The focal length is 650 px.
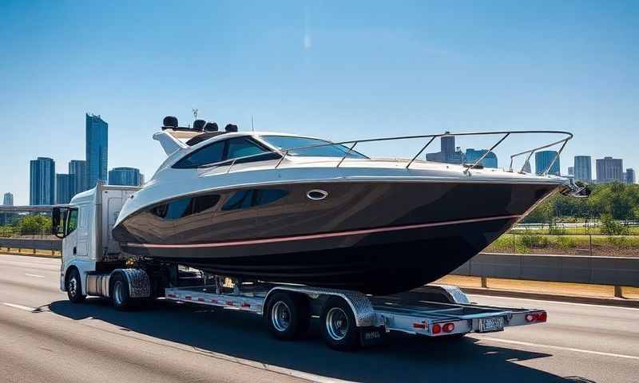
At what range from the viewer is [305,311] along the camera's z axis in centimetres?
998

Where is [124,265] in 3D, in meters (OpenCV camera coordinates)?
(-4.73, 1.79, 15.71)

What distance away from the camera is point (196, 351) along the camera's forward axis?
9328mm

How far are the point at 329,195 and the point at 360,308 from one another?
1622 mm

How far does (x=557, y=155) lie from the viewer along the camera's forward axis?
9148 millimetres

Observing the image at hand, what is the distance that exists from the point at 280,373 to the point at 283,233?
100 inches

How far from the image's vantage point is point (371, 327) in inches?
351

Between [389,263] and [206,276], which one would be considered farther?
[206,276]

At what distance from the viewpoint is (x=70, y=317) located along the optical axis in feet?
42.9

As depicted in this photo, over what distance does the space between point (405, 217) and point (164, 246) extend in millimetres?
6105

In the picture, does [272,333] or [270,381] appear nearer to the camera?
[270,381]

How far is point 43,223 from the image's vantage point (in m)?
57.0

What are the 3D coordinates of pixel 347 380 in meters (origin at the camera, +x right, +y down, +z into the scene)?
(0.32, 2.14, 7.36)

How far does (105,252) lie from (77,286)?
106 cm

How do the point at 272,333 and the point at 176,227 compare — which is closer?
the point at 272,333

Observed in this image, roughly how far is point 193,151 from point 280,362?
5283 millimetres

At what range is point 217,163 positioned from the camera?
11.7 meters

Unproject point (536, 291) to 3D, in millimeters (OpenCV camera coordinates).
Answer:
(5642, 2608, 16875)

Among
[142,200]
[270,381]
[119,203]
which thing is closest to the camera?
[270,381]

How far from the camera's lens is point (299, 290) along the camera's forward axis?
32.3 feet

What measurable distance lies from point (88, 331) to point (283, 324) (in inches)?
144

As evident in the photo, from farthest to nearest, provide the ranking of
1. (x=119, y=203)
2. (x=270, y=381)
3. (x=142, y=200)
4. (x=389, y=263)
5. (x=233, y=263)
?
(x=119, y=203)
(x=142, y=200)
(x=233, y=263)
(x=389, y=263)
(x=270, y=381)

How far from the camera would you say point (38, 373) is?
7.98 meters
